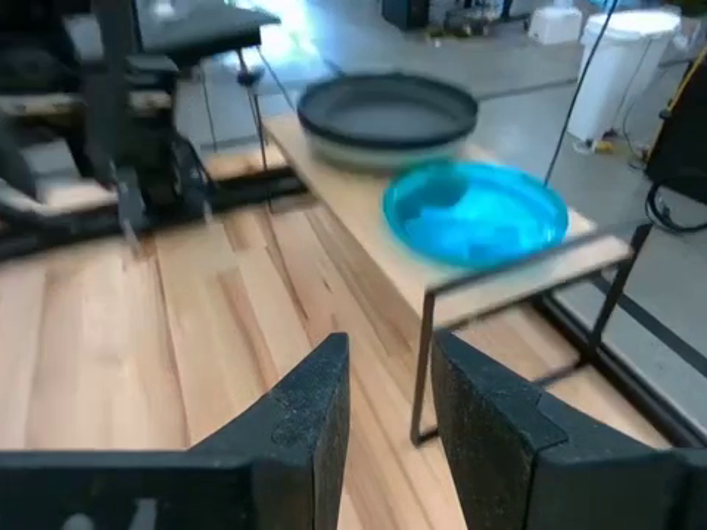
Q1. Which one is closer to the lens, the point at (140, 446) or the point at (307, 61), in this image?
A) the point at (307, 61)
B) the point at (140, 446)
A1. B)

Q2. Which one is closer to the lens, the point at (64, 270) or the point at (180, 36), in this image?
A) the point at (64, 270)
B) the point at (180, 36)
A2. A)

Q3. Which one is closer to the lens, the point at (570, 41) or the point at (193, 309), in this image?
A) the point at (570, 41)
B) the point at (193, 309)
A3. B)

